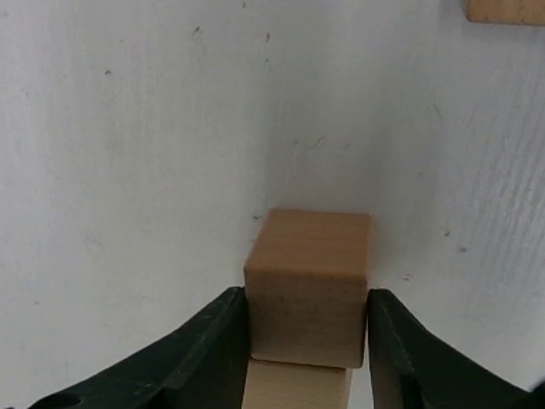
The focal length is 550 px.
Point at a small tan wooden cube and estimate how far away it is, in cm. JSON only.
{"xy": [306, 263], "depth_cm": 13.3}
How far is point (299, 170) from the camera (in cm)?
15.1
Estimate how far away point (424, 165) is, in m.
0.145
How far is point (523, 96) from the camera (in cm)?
13.2
